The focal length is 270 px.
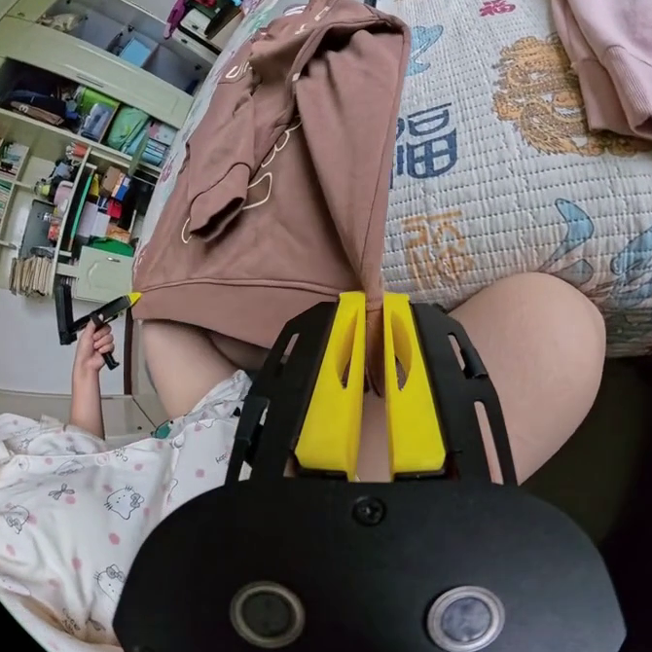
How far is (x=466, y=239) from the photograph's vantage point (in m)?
0.234

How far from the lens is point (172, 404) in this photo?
0.643 meters

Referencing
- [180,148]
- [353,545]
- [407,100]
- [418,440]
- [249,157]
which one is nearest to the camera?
[353,545]

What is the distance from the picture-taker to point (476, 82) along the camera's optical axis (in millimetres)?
206

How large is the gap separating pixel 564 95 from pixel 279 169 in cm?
38.4

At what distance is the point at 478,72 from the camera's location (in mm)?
203

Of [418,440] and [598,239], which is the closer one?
[418,440]

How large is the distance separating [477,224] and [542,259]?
72 millimetres

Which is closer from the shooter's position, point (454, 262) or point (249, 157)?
point (454, 262)

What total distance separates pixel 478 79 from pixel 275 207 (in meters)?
0.318

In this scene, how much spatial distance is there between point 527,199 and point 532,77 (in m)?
0.166

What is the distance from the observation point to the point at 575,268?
0.179 m

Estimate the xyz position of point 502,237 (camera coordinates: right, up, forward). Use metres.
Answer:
(0.164, 0.081, 0.212)

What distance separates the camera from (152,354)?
0.681 meters

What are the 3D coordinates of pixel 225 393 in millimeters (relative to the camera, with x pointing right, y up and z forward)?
(-239, -160, 623)

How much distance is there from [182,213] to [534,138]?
0.734m

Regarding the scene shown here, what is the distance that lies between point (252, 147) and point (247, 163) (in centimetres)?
4.1

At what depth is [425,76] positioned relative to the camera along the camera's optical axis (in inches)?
9.77

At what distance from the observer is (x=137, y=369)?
10.617ft

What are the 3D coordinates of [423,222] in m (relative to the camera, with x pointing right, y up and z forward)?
(0.100, 0.107, 0.256)

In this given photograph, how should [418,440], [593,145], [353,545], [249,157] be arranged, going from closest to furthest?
[353,545]
[418,440]
[593,145]
[249,157]

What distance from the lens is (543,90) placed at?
0.156 meters
